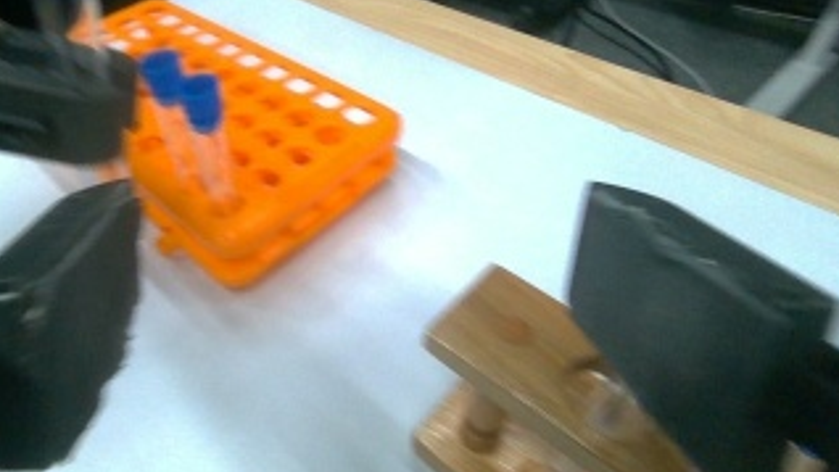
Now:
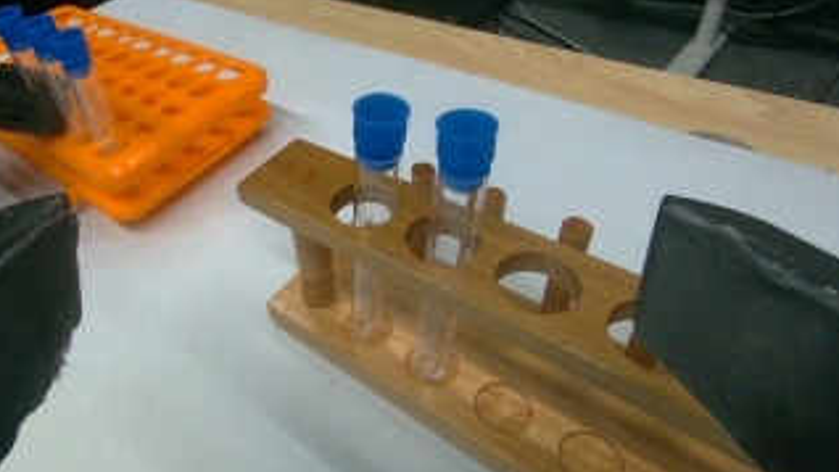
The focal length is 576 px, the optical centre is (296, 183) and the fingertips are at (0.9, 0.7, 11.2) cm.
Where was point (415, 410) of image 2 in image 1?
out of view
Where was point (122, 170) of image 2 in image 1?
[240, 235]
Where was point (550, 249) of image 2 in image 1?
out of view
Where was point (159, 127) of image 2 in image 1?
[282, 180]
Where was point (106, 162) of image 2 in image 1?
[222, 223]
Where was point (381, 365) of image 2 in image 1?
out of view
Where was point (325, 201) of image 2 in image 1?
[555, 383]
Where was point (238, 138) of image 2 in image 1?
[361, 190]
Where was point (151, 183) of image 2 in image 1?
[266, 244]
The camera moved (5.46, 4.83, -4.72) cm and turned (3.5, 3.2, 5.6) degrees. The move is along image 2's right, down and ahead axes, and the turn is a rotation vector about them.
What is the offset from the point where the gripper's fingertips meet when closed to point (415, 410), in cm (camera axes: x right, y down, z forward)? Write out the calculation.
Same point in image 1: out of view, so can't triangulate
Depth by eye ≈ 21.5 cm
Right of the camera = (x - centre x) * depth / focal length = (415 - 296) * 21.5 / 576 = 4.4 cm
Down from the camera = (y - centre y) * depth / focal length = (410 - 183) * 21.5 / 576 = 8.5 cm
From the fingertips = (right, down, depth) - fingertips = (4.4, 8.5, 21.5) - (0.9, 0.7, 11.2) = (3.5, 7.8, 10.3) cm
Between the fingers? no
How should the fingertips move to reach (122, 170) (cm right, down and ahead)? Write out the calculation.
Same point in image 1: (240, 235)
Lens distortion: small
With the camera's turn undone = (240, 235) rotated by (-3.5, -3.2, -5.6) degrees = (214, 278)
Shift in y = 278 - 170 = 108 px
Pixels from centre = 278 - 183 = 95 px
Depth = (focal length * move down - pixels from centre * move ahead) / shift = (576 * 4.83 - 95 * (-4.72)) / 108 = (2782.08 - (-448.4)) / 108 = 3230.48 / 108 = 29.9 cm
Right of the camera = (x - centre x) * depth / focal length = (122 - 296) * 29.9 / 576 = -9.0 cm
Down from the camera = (y - centre y) * depth / focal length = (170 - 183) * 29.9 / 576 = -0.7 cm
From the fingertips = (right, down, depth) - fingertips = (-9.0, -0.7, 29.9) - (0.9, 0.7, 11.2) = (-9.9, -1.4, 18.7) cm
Between the fingers? no
